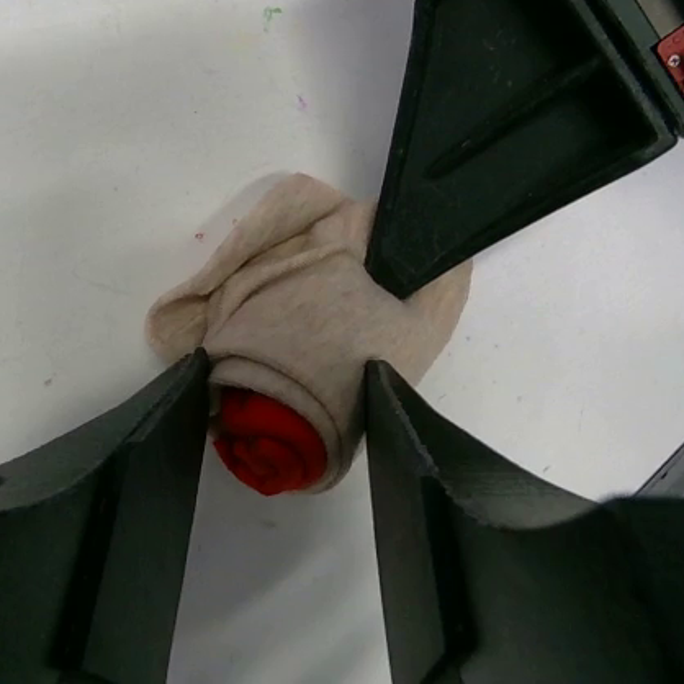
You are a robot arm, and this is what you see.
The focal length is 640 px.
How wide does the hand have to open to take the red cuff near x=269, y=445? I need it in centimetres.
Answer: Looks like 2.6 cm.
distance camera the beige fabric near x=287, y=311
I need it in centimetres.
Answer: 15.2 cm.
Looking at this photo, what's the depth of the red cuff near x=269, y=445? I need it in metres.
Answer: Maybe 0.141 m.
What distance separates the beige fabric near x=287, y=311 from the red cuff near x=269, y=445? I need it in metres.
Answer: Approximately 0.032 m.
